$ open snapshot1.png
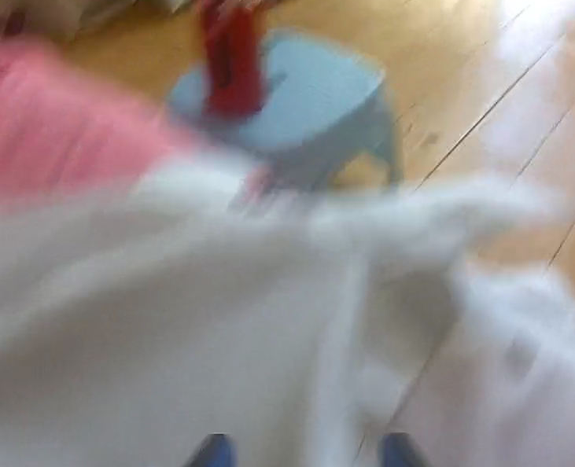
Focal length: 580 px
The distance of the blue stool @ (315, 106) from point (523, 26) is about 94.3 centimetres.
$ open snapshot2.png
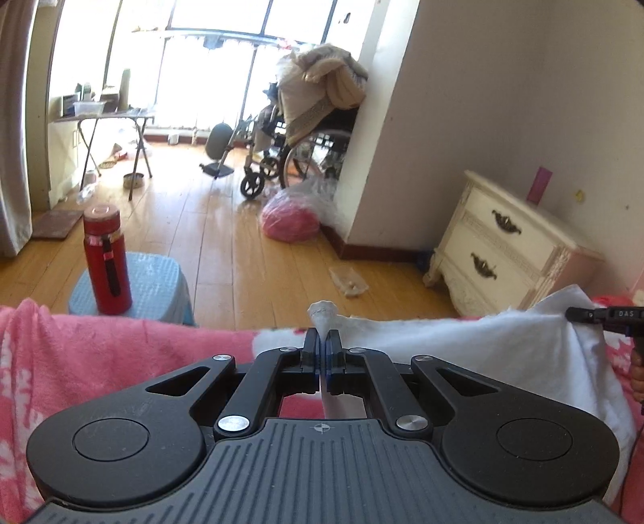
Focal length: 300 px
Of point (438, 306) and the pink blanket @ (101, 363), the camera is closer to the pink blanket @ (101, 363).
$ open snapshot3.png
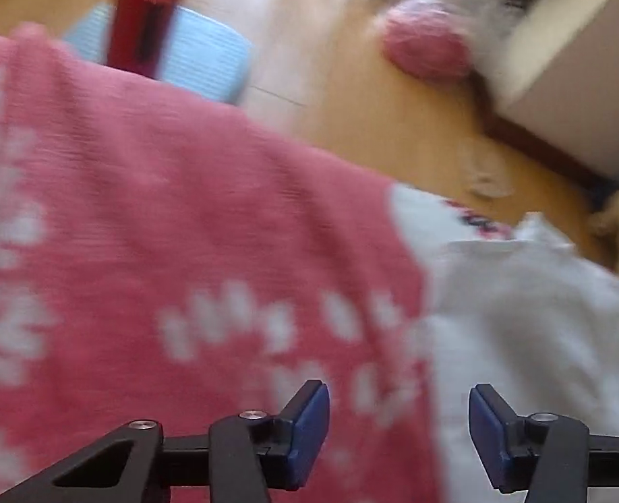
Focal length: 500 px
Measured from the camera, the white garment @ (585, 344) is 22.7 centimetres away.
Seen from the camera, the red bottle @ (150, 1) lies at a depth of 44.2 centimetres.
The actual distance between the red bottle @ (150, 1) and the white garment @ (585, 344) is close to 47.4 centimetres.
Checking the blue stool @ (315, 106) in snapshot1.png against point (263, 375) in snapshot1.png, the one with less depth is point (263, 375) in snapshot1.png.
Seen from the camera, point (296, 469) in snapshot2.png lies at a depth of 4.9 centimetres.
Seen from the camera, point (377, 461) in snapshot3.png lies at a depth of 18.1 centimetres.
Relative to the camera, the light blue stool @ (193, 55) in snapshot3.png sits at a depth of 61.1 centimetres.
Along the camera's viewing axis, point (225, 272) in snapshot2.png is 107.4 centimetres out.
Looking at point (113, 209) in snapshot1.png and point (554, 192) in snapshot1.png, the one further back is point (554, 192) in snapshot1.png.
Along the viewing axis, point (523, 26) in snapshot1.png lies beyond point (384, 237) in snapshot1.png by 111.0 centimetres.
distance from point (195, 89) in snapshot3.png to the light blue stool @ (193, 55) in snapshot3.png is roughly 6.5 centimetres
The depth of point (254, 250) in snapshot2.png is 123.3 centimetres.
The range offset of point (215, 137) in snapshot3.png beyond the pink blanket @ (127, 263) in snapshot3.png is 5.3 centimetres.
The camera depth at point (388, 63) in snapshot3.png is 128.9 centimetres.
